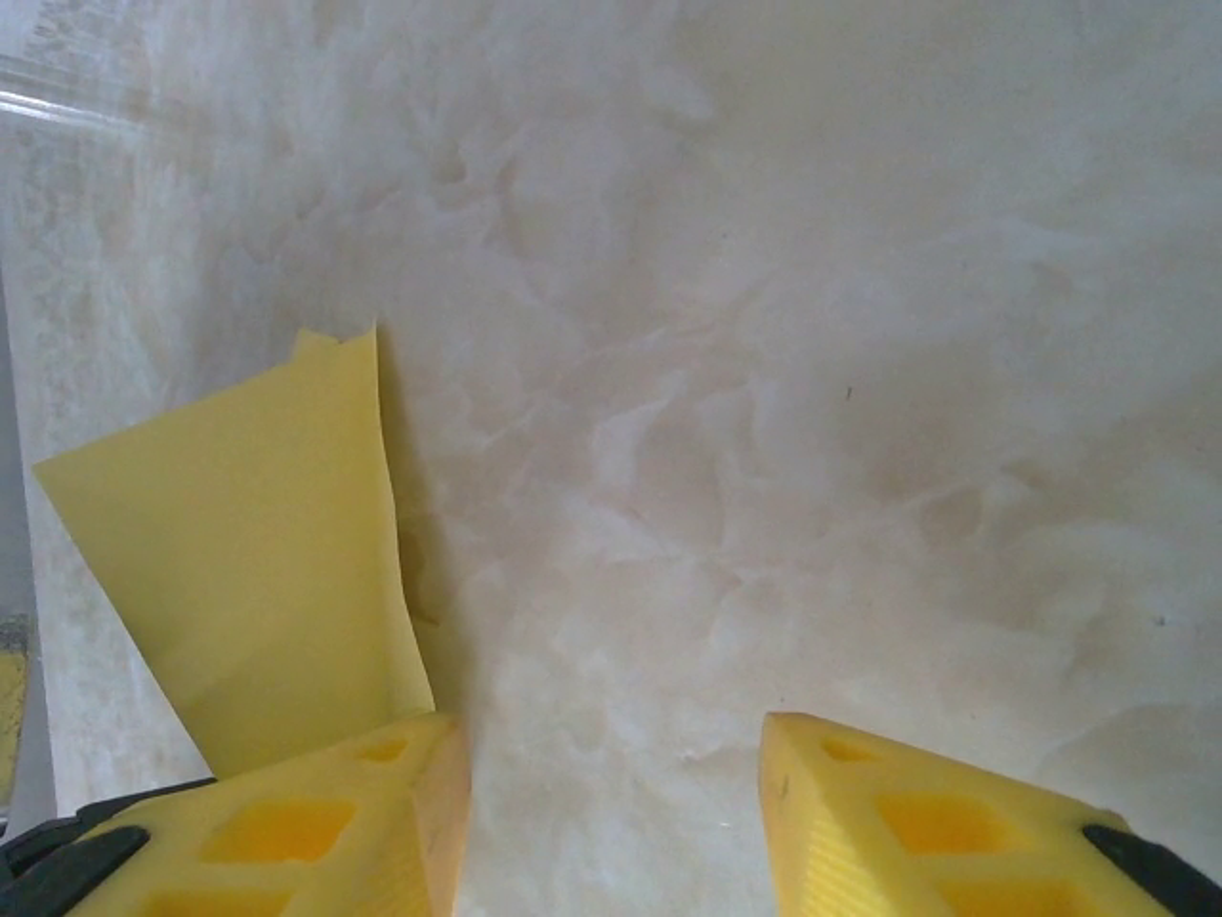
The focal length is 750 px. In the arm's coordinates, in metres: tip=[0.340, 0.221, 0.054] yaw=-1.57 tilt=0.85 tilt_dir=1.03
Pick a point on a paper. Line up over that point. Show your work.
Paper: pixel (231, 520)
Where the gripper would land: (796, 669)
Gap right in the picture ≈ -0.150 m
Gap up in the picture ≈ 0.016 m
Picture right, in the arm's axes = (cos(yaw), sin(yaw)) = (cos(-1.57), sin(-1.57)) = (0.001, -1.000)
Picture up, in the arm's axes = (-sin(yaw), cos(yaw)) = (1.000, 0.001)
Move = gap right × picture right + gap up × picture up = -0.150 × (0.001, -1.000) + 0.016 × (1.000, 0.001) = (0.016, 0.150) m
New position = tip + move = (0.340, 0.221) + (0.016, 0.150) = (0.356, 0.371) m
Length of the move = √(0.016² + 0.150²) = 0.151 m
Lined up already (within 0.02 m)? 0.151 ≥ 0.02, so no
